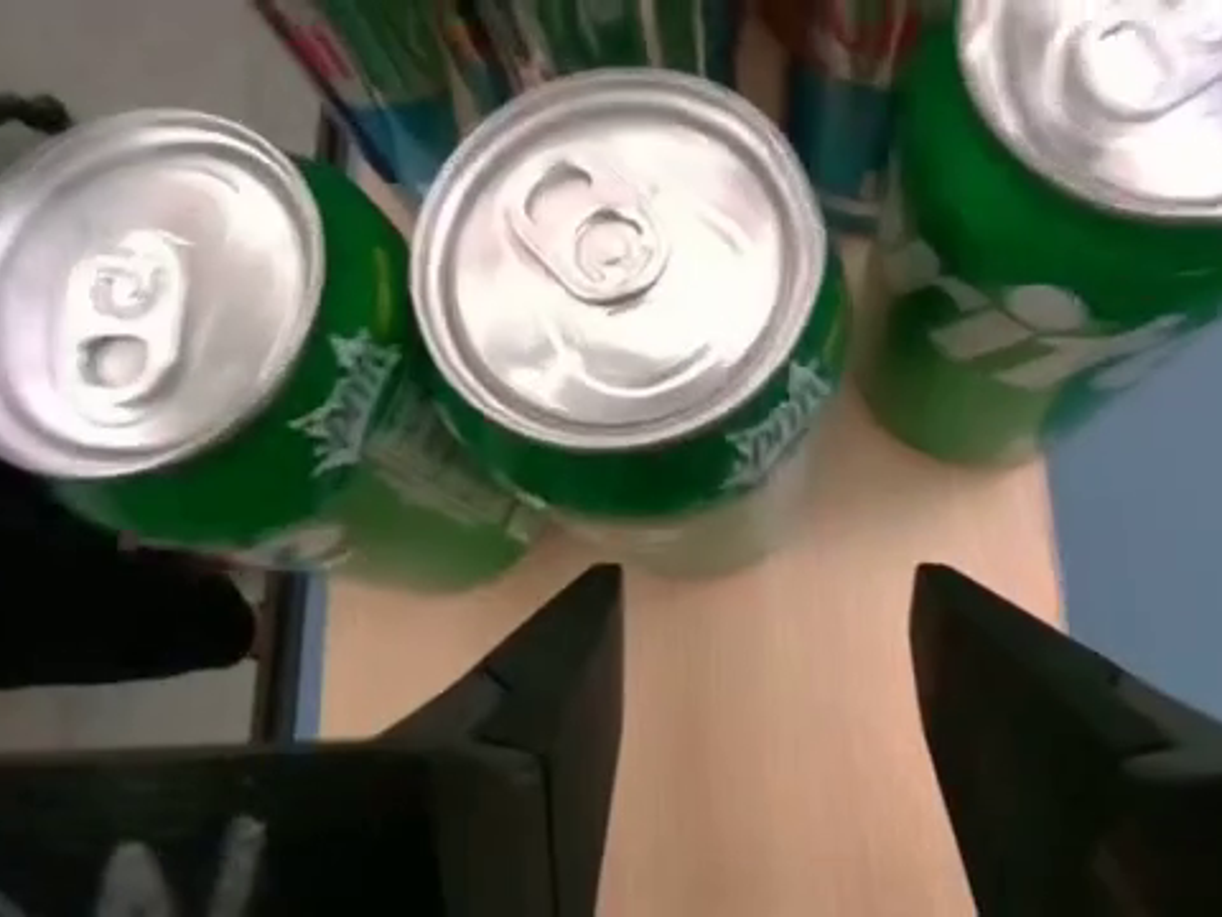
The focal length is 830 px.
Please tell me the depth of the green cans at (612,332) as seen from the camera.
approx. 108mm

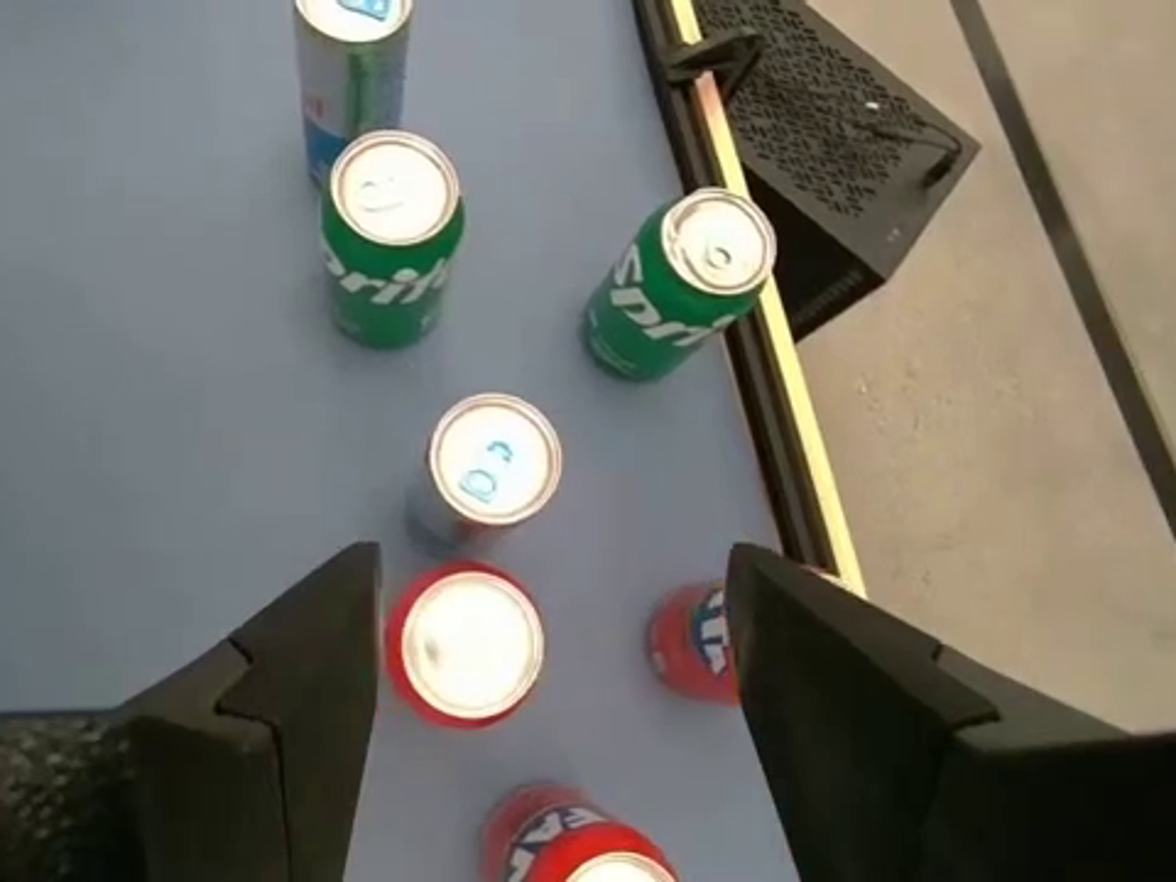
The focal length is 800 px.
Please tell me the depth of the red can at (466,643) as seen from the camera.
approx. 291mm

